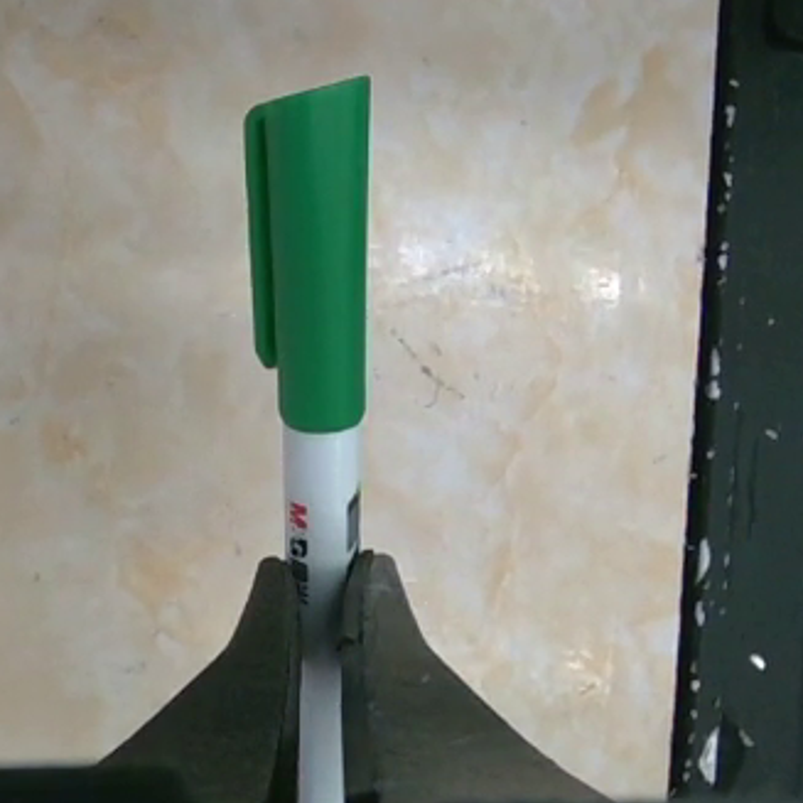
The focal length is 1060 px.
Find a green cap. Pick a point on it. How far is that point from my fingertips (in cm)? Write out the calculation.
Where the fingertips would meet: pixel (332, 583), depth ≈ 14.9 cm
Green cap: pixel (310, 126), depth ≈ 11.7 cm
Forward = object depth − fingertip depth = 11.7 − 14.9 = -3.2 cm
Right of the fingertips ≈ -0.2 cm
Down from the fingertips ≈ -5.4 cm
Straight-line distance = √(forward² + right² + down²) = √((-3.2)² + (-0.2)² + (-5.4)²) = 6.3 cm
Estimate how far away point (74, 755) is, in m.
0.318
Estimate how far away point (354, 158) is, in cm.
12.0
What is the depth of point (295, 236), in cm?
12.2
